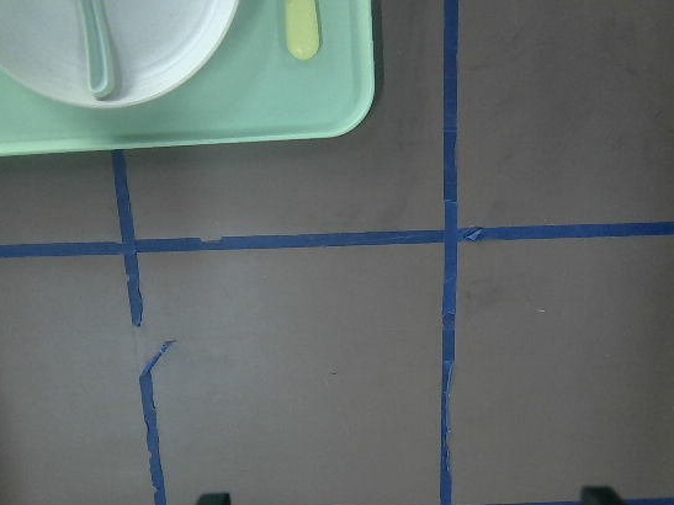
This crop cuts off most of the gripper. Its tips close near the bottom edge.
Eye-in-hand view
To point right at the plate located at <164, 40>, the image-frame shift for the gripper is up.
For alignment with the plate located at <164, 40>, the direction of travel is left.
For the fingertips to be even with the plate located at <164, 40>, the arm must advance 0.254 m.
